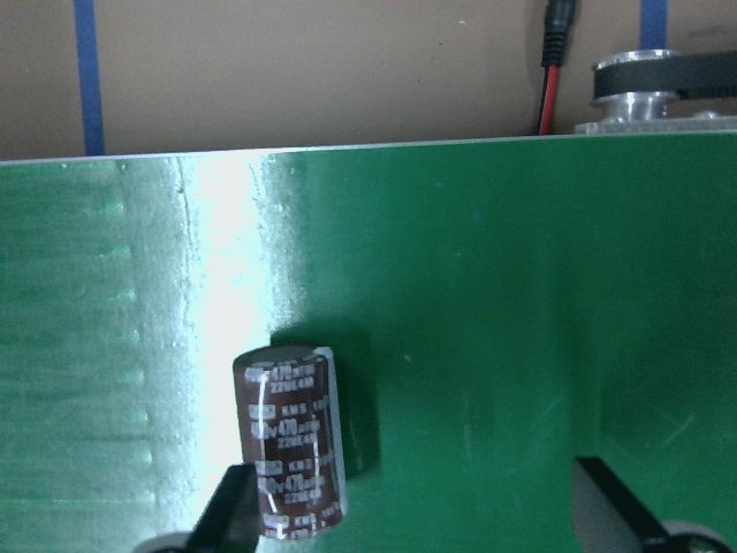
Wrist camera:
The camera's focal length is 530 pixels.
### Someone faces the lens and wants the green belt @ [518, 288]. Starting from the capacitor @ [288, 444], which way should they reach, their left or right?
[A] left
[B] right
[A] left

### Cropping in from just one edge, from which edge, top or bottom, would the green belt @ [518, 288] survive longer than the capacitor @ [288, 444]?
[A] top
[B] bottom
[B] bottom

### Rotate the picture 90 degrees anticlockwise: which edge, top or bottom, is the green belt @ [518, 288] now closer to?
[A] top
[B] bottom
[A] top

